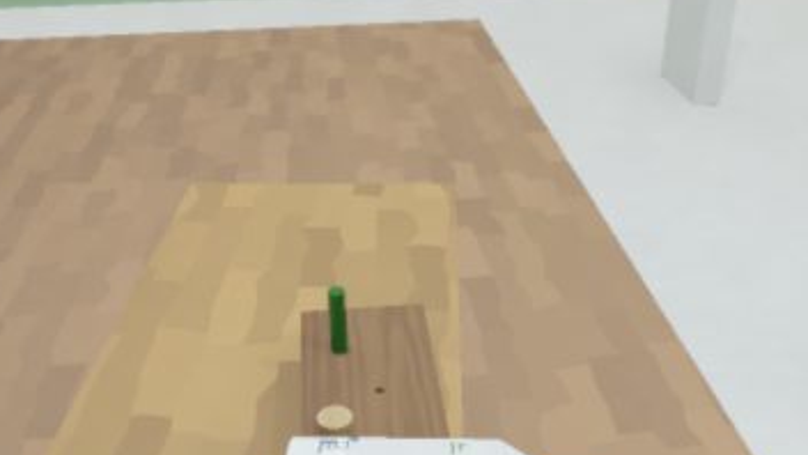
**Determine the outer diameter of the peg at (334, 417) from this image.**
approximately 2.0 cm

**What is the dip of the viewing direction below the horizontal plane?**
approximately 28°

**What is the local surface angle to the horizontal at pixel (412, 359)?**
approximately 0°

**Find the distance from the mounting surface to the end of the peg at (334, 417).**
approximately 1.0 cm

